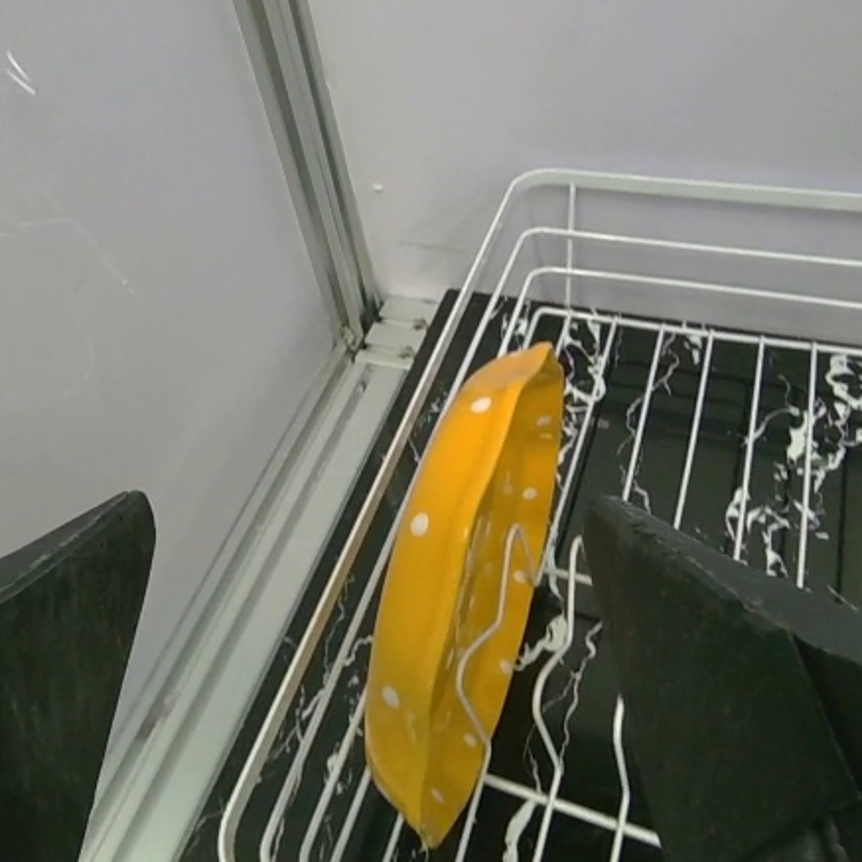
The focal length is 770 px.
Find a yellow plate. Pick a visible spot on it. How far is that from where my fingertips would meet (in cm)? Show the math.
Where the fingertips would meet: at (373, 519), depth ≈ 14.9 cm
Yellow plate: at (488, 470), depth ≈ 23.4 cm
Forward = object depth − fingertip depth = 23.4 − 14.9 = 8.5 cm
Right of the fingertips ≈ 3.4 cm
Down from the fingertips ≈ -0.4 cm
Total distance = √(forward² + right² + down²) = √(8.5² + 3.4² + (-0.4)²) = 9.2 cm
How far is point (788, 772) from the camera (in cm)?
7.8
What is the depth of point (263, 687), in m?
0.42
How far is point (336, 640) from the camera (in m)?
0.42
